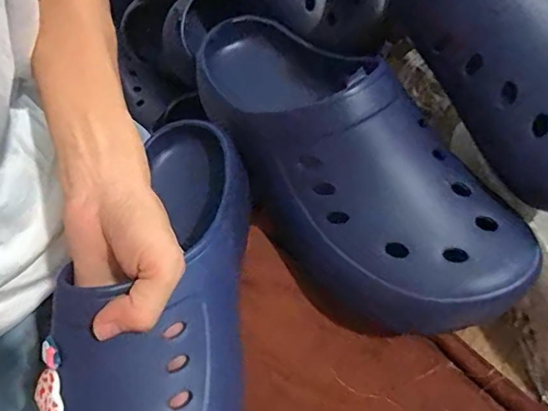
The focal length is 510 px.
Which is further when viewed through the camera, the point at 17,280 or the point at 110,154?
the point at 17,280

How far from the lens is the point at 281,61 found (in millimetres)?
440

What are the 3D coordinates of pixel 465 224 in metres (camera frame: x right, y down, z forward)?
(0.110, 0.012, 0.319)

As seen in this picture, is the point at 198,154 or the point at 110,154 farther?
the point at 198,154

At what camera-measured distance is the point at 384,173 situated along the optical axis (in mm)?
323

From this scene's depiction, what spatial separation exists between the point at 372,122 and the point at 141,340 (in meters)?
0.19

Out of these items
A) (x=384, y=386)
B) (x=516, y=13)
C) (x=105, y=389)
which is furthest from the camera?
(x=384, y=386)

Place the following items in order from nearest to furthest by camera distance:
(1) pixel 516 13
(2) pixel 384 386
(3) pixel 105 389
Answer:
1. (3) pixel 105 389
2. (1) pixel 516 13
3. (2) pixel 384 386

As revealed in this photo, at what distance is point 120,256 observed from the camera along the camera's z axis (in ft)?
0.84

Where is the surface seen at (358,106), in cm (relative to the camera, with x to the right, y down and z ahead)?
(4.9, -5.9, 32.0)

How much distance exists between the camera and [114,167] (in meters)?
0.28

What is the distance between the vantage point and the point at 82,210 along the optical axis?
0.27 metres

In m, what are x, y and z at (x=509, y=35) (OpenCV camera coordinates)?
(0.125, -0.091, 0.303)

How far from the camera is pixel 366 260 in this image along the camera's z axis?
320mm

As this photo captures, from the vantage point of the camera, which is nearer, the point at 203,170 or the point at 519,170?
the point at 519,170

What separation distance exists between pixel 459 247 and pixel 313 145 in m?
0.10

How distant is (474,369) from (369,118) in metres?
0.19

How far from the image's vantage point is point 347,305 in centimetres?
34.7

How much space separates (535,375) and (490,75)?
21.8cm

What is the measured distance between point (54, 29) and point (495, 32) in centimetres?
25.5

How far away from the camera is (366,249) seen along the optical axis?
1.055ft

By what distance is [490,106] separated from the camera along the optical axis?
1.041 feet

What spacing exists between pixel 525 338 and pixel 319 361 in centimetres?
15.4
